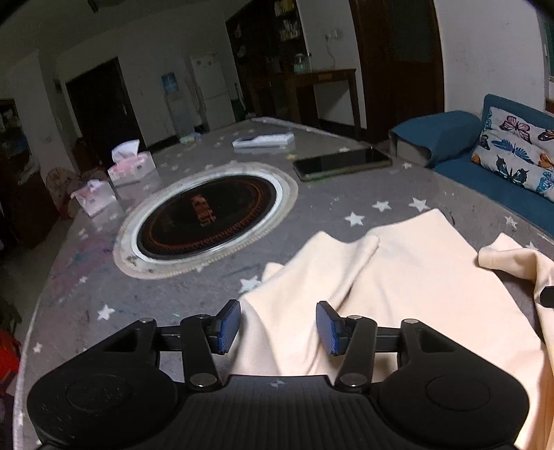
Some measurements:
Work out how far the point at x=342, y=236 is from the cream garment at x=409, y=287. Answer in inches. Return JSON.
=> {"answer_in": 4.0}
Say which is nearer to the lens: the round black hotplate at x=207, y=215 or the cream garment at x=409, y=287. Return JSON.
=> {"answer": "cream garment"}
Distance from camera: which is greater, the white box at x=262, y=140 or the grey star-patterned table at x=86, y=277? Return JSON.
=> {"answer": "white box"}
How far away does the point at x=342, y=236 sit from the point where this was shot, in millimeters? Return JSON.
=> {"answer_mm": 270}
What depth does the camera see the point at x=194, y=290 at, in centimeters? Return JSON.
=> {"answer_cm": 24.9}
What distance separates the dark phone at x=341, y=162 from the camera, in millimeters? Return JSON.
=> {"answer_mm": 407}
